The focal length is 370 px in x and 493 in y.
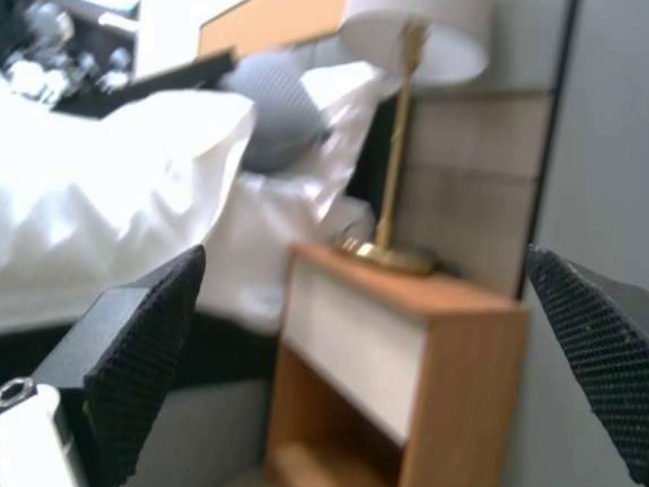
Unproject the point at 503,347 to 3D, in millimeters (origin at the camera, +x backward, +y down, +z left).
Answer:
(-638, 139, -318)

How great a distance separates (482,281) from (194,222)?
0.554m

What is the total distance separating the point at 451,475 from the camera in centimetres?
59.1

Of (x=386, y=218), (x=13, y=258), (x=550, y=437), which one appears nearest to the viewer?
(x=13, y=258)

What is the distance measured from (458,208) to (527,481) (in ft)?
1.373

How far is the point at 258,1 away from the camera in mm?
1434

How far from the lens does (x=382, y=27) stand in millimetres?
752

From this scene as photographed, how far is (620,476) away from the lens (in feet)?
1.833

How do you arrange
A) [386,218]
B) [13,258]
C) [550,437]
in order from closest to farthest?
[13,258]
[550,437]
[386,218]

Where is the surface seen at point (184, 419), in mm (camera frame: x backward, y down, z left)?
(-696, 253, 267)

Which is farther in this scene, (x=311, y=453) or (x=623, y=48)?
(x=311, y=453)

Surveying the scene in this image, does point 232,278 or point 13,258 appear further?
point 232,278

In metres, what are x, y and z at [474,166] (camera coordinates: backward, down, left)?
(-0.746, -0.120, -0.310)

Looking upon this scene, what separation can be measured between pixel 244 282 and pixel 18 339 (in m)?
0.351

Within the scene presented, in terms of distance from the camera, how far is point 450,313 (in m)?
0.517

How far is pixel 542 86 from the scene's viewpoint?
2.140 feet

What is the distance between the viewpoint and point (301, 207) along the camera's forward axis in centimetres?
77.8

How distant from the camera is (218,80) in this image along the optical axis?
0.754 meters

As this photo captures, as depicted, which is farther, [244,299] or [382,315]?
[244,299]

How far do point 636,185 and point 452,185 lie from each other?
0.316 meters

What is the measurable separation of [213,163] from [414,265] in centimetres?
40.0

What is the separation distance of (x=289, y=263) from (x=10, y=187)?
0.445 metres

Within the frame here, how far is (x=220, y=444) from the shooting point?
762mm
